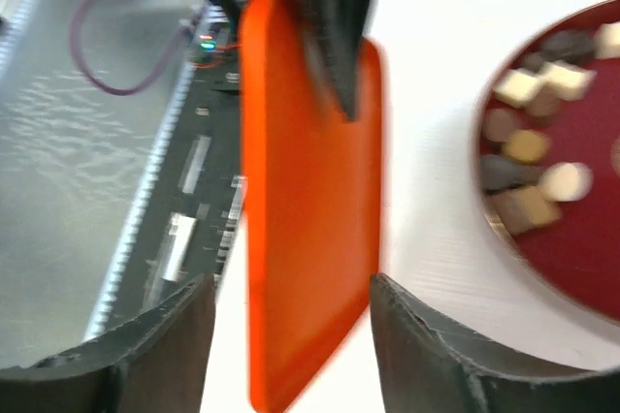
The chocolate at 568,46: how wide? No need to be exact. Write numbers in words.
Three centimetres.

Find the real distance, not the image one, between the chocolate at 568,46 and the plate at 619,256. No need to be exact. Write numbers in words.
Nineteen centimetres.

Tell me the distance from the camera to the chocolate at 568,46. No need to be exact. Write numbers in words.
Thirty-seven centimetres.

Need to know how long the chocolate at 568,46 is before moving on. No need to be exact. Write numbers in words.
Five centimetres.

